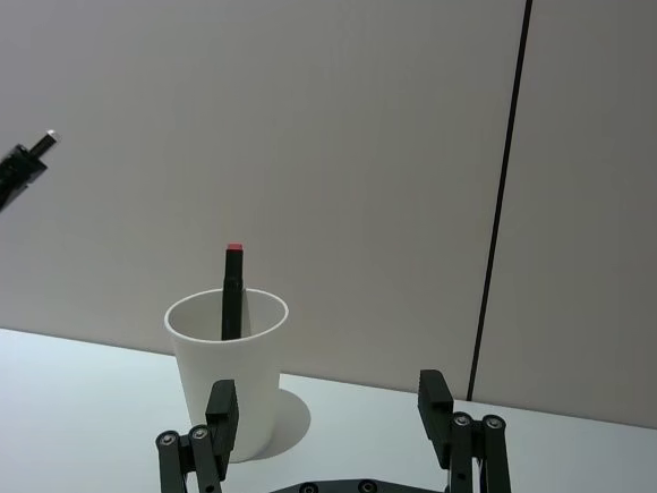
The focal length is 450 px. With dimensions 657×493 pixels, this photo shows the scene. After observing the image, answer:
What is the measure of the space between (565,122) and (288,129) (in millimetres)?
207

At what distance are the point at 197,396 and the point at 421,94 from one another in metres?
0.273

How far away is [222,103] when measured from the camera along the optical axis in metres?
0.373

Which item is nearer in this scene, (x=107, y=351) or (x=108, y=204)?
(x=108, y=204)

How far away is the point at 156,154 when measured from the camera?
400mm

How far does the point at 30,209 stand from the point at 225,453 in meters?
0.425

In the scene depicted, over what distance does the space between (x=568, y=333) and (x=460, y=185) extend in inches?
5.97

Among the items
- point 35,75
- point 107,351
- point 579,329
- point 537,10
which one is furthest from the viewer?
point 107,351

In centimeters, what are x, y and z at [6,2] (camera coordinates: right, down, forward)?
(-28.3, -21.4, 38.7)

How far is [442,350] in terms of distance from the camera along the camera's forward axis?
1.293 ft

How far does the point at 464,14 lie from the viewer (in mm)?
316

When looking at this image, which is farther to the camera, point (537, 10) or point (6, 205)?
point (537, 10)

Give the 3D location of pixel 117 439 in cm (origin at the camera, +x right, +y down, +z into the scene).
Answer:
(-17.1, 15.6, 35.2)

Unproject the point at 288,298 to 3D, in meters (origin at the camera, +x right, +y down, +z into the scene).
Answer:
(-0.037, 0.048, 0.413)

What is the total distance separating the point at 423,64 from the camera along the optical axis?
331 mm

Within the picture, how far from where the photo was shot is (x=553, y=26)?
30.6 cm

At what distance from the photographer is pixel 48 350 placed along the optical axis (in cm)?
46.5

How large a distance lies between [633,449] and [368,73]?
356 millimetres

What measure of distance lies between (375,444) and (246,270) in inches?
7.41

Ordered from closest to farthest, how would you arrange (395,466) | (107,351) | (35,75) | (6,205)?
1. (6,205)
2. (395,466)
3. (35,75)
4. (107,351)

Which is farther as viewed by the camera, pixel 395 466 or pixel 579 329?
pixel 579 329

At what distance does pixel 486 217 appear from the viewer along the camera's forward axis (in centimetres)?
35.3

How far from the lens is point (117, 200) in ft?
1.390
